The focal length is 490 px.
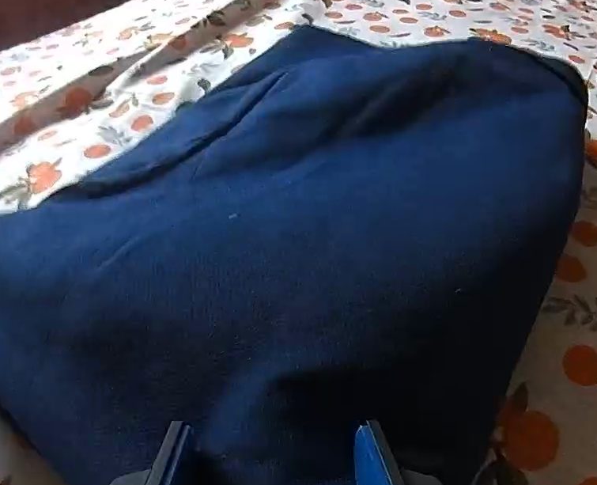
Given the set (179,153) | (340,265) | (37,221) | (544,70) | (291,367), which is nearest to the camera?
(291,367)

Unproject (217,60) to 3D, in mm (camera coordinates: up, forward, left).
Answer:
(176, 439, 74)

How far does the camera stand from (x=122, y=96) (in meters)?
0.417

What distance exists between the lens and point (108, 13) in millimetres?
670

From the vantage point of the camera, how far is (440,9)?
0.516 metres

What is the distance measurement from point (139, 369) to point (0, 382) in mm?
69

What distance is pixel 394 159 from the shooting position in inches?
8.03

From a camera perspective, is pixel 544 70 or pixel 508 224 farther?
pixel 544 70

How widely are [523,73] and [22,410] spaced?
29.7cm

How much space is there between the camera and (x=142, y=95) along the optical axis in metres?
0.409

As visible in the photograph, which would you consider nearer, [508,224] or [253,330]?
[253,330]

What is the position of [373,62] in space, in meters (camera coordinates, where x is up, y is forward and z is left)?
(0.100, 0.256, -0.042)

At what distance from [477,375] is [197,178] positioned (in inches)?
5.51

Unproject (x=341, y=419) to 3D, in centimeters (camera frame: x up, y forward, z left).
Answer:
(-4.7, 12.3, -1.2)

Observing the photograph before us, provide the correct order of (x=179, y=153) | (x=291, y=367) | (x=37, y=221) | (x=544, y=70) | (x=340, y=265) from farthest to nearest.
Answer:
(x=544, y=70) > (x=179, y=153) > (x=37, y=221) > (x=340, y=265) > (x=291, y=367)

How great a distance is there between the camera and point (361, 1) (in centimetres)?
54.2

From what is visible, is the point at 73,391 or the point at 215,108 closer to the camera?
the point at 73,391

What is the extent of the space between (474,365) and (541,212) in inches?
2.91

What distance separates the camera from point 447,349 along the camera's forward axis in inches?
5.47

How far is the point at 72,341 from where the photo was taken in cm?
14.5

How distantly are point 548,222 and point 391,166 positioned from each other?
0.224ft

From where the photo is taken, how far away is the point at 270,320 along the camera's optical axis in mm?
138

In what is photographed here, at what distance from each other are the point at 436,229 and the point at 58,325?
0.133 meters
